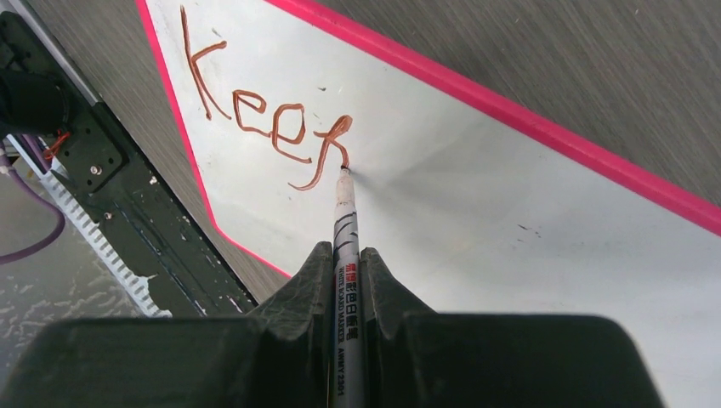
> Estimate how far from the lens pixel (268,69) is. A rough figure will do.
Approximately 15 cm
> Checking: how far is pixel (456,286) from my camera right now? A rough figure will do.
Approximately 21 cm
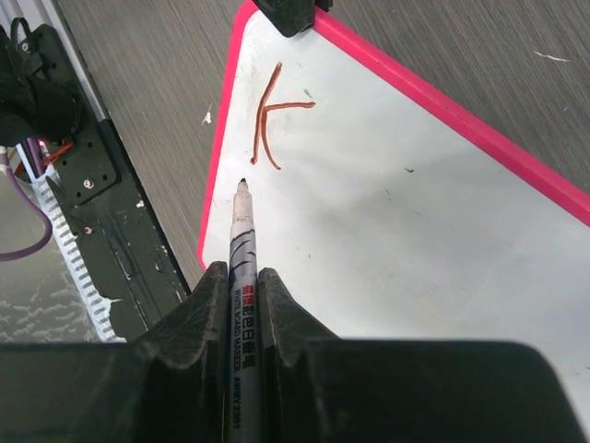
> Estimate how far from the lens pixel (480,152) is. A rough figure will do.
Approximately 14 cm
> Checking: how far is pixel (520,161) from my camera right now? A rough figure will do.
Approximately 14 cm
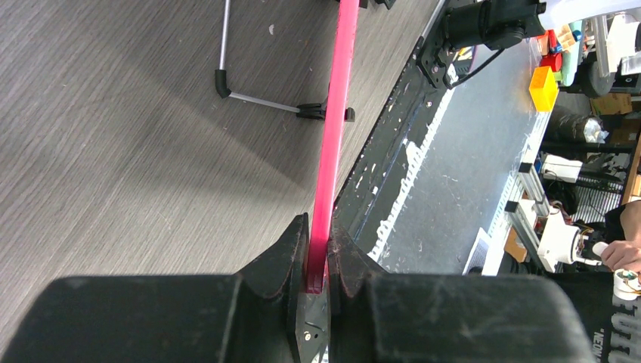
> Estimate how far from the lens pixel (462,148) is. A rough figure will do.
Approximately 63 cm
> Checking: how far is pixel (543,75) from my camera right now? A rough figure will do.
Approximately 80 cm
